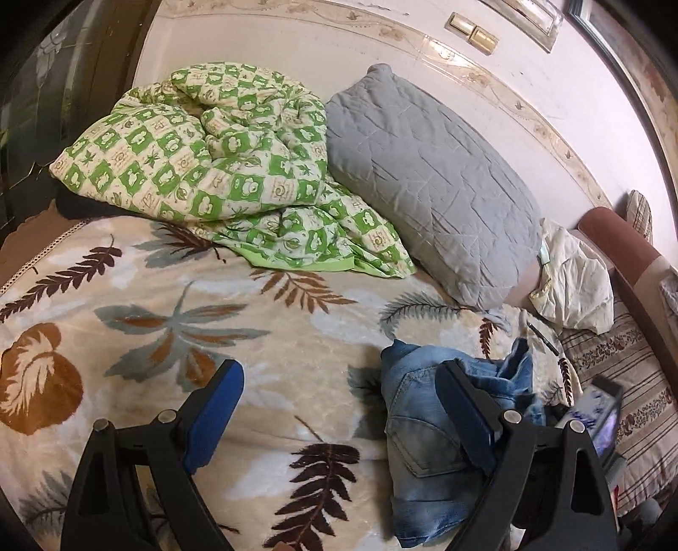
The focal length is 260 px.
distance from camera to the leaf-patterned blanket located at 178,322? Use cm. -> approx. 23.0 centimetres
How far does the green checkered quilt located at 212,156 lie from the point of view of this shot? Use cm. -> approx. 33.5 centimetres
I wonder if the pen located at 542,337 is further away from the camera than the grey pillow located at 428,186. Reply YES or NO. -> YES
